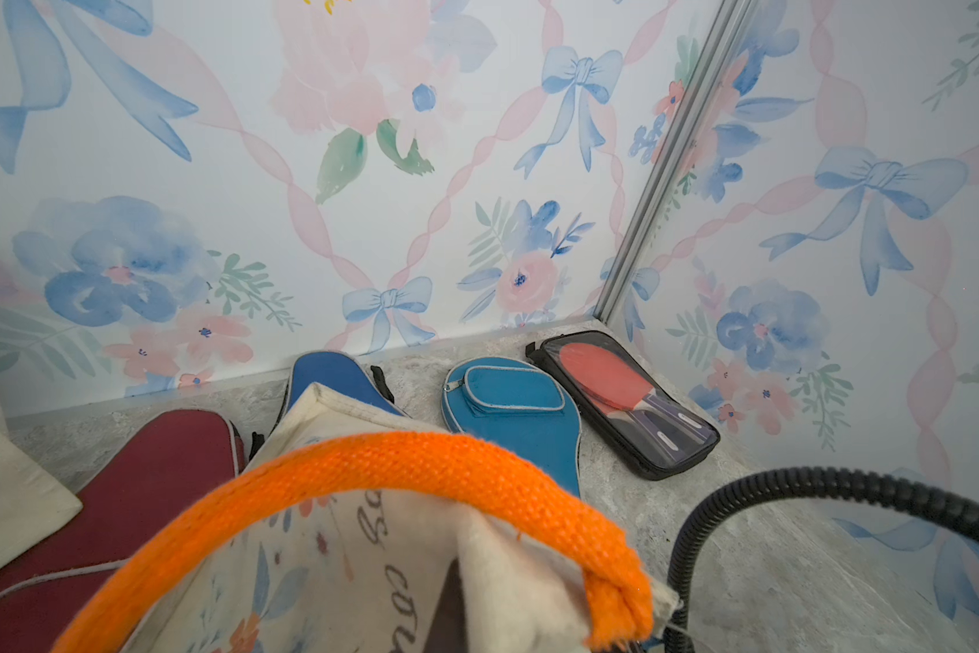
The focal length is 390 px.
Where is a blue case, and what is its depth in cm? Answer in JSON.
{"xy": [507, 403], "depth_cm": 52.3}
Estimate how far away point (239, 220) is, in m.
0.43
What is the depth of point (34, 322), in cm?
39.0
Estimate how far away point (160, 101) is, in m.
0.35
